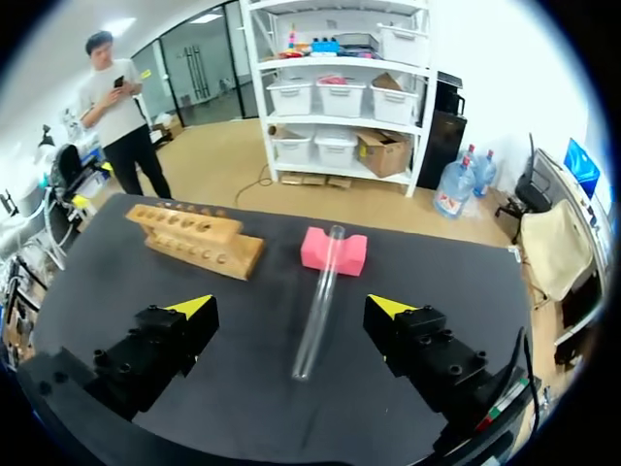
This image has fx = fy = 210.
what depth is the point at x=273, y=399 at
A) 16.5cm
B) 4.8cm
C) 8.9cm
A

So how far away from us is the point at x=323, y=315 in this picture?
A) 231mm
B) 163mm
A

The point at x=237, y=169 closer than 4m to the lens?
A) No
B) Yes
B

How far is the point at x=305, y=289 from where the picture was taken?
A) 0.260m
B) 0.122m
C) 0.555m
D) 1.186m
A

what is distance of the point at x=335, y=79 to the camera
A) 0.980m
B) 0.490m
A

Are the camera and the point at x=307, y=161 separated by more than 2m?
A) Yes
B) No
B

